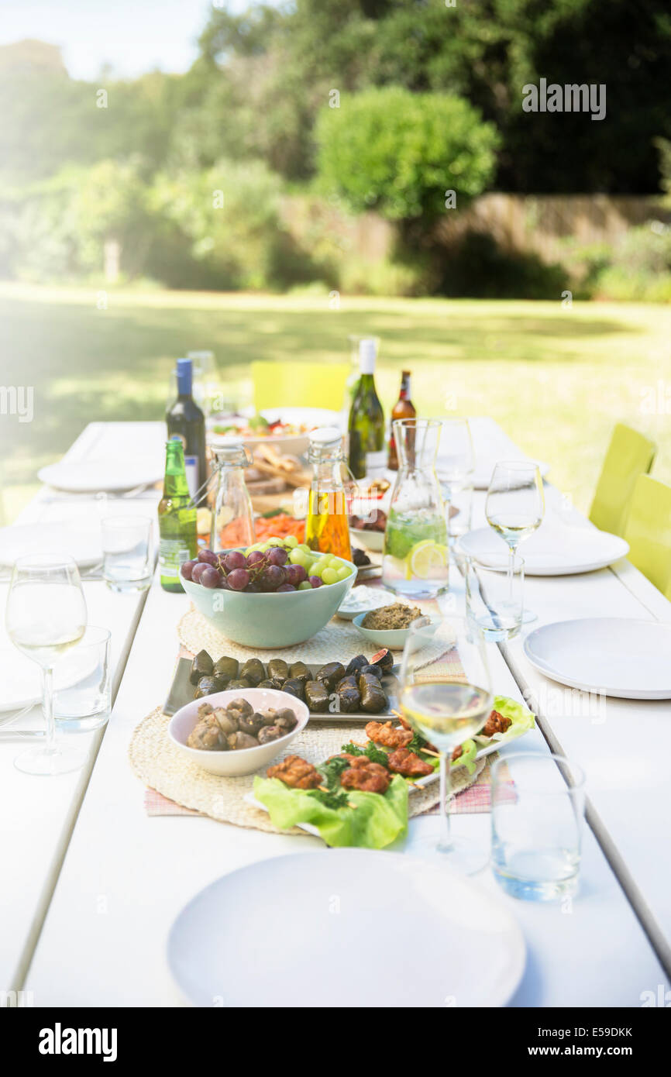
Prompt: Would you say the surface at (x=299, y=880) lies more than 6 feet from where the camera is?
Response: no

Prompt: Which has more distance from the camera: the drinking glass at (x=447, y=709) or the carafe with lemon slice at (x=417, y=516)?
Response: the carafe with lemon slice

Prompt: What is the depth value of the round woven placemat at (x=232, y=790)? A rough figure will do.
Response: 5 feet

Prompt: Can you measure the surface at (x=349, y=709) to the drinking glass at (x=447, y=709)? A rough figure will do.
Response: 1 foot

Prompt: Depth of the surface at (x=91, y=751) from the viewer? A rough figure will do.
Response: 5 feet

